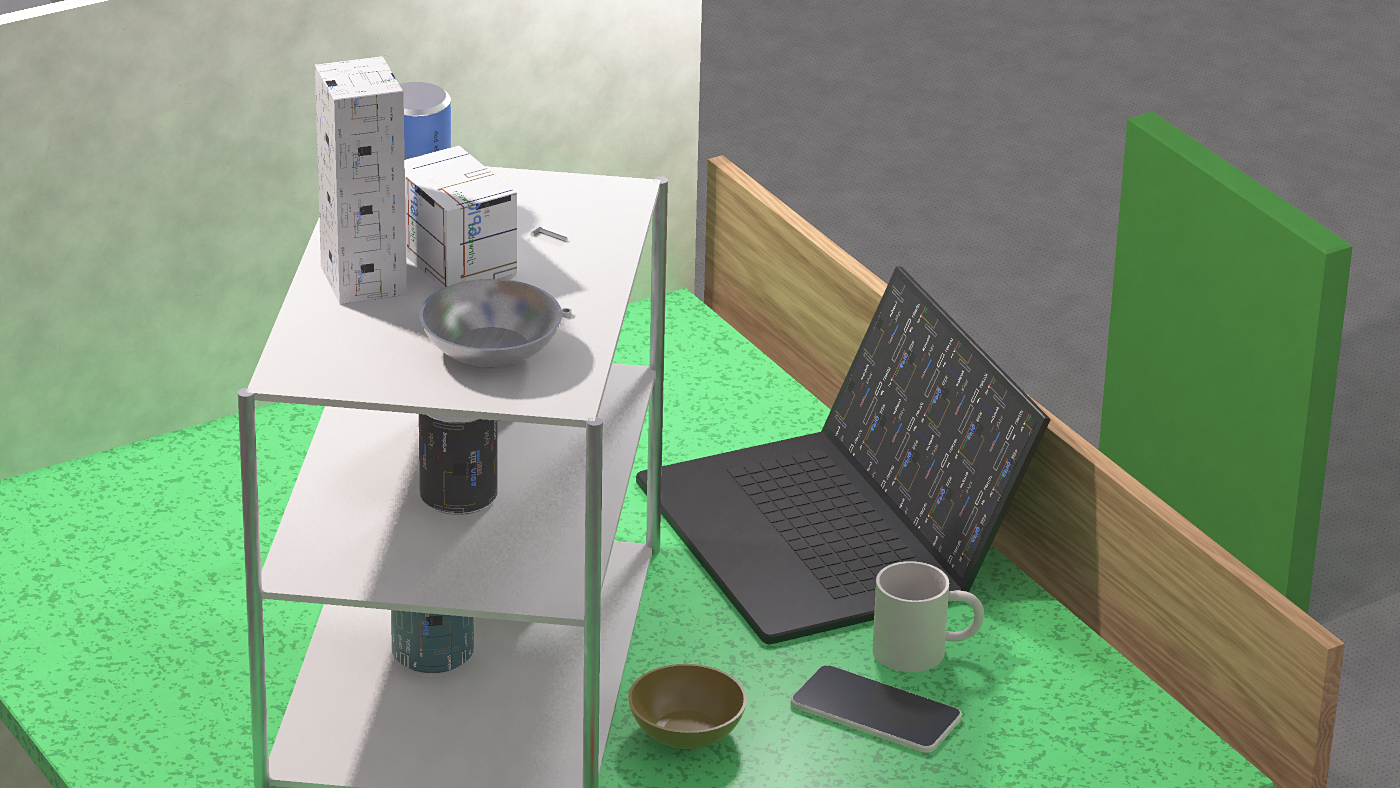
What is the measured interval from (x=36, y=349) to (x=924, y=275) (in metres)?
2.620

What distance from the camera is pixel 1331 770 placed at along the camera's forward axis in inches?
216.37

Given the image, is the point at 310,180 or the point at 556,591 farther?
the point at 310,180

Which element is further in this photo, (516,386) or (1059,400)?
(1059,400)

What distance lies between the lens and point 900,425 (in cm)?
427.1

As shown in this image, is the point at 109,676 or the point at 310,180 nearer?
the point at 109,676

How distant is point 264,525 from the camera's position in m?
4.230

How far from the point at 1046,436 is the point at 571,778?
64.8cm

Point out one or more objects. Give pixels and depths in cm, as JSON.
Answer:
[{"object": "box", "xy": [361, 179], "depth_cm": 369.9}, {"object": "bowl", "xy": [490, 321], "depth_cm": 372.4}]

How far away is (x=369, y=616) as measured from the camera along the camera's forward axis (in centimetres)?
407.8

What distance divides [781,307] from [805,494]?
35.3cm

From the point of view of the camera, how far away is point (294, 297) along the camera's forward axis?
3.768m

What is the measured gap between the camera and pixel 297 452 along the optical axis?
4.354 m

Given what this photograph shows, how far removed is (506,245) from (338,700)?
0.495m

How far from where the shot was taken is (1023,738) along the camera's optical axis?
393.9 cm

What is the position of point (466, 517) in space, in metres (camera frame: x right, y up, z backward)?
(-0.221, -0.117, -3.846)

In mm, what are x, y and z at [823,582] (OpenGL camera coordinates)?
(126, -192, -4140)

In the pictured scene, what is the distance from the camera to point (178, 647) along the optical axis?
403.7cm
